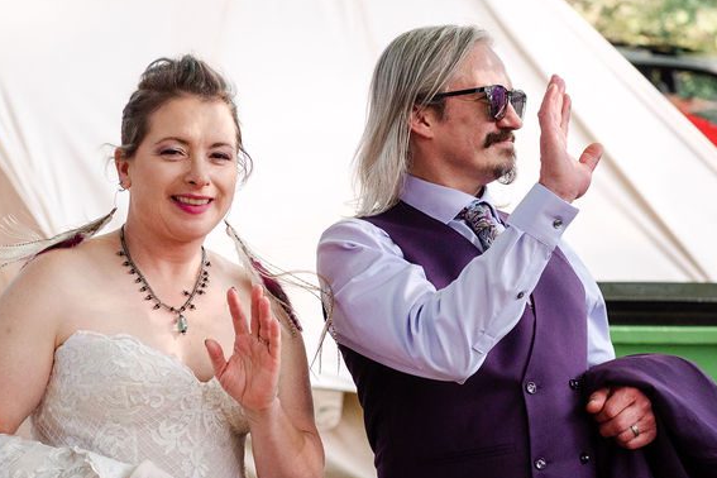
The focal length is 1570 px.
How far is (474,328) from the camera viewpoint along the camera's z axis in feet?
8.77

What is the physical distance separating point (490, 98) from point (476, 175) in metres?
0.15

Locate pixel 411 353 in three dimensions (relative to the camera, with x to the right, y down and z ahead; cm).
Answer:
(9, 20, 272)

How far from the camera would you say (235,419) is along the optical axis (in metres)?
2.91

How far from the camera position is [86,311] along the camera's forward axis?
2784 millimetres

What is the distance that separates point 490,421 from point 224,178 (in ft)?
2.13

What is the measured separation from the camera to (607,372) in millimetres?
2901

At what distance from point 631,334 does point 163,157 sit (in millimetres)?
2194

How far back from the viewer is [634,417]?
287 centimetres

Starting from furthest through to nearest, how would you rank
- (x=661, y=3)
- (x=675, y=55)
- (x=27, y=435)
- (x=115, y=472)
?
(x=661, y=3) → (x=675, y=55) → (x=27, y=435) → (x=115, y=472)

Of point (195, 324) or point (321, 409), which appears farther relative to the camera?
point (321, 409)

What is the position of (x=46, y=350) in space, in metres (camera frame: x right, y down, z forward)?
(-0.55, 0.20, 2.74)

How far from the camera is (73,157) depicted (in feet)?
20.4

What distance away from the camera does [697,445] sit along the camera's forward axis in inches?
115

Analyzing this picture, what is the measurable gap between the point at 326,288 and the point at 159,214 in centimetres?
34

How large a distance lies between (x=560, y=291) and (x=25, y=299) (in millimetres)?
985

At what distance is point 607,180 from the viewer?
258 inches

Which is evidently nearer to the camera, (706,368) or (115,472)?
(115,472)

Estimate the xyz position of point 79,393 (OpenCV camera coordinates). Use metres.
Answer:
(-0.49, 0.27, 2.73)

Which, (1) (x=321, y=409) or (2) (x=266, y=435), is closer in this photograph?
(2) (x=266, y=435)

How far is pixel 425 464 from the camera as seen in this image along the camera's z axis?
9.49 feet

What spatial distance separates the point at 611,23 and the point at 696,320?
1335cm

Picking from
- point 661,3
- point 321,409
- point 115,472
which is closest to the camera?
point 115,472
